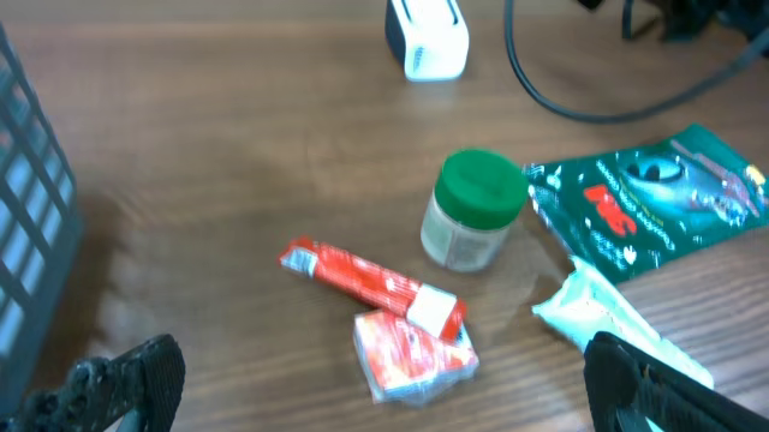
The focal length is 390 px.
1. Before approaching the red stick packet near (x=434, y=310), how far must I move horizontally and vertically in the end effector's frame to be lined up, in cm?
Right 3.3 cm, down 9.8 cm.
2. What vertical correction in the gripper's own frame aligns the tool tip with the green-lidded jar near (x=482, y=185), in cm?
Down 3.1 cm.
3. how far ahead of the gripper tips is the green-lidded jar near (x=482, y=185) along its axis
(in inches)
7.5 in.
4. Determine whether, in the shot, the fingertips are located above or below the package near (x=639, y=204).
Below.
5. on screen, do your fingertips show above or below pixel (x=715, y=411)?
Above.
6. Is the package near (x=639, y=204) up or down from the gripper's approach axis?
Down.
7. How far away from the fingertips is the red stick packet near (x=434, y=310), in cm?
17.1 cm.
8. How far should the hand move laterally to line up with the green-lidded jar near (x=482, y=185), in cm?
Right 7.0 cm.
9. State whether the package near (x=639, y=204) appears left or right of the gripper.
Right.
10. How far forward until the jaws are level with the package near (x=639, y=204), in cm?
28.6 cm.
